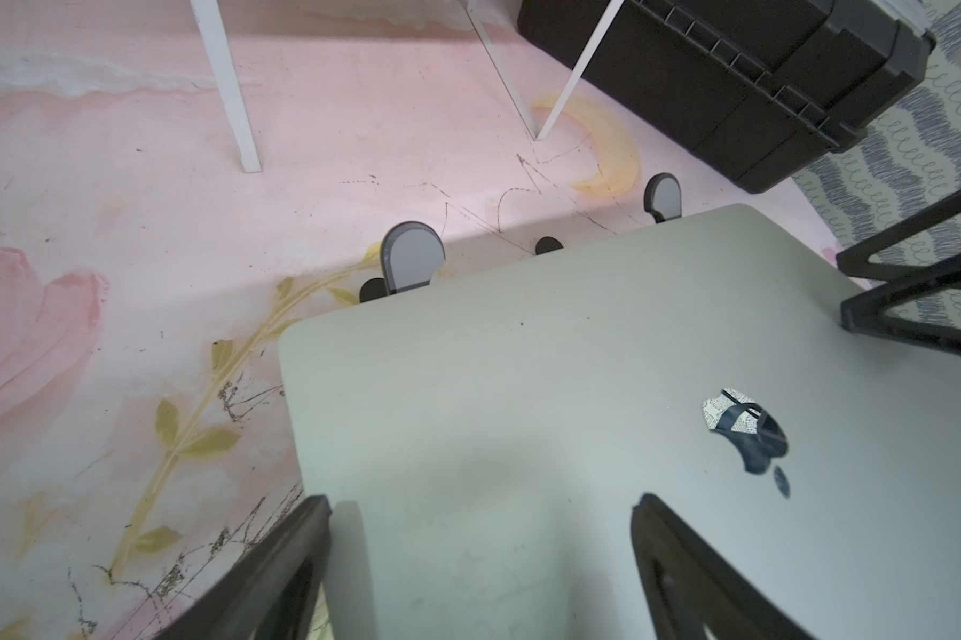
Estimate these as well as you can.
the painted pink tulip at (62, 318) lateral position vs fingertips: Left by 25.5 centimetres
forward reach from the fingertips to the painted pink tulip at (62, 318): 13.1 centimetres
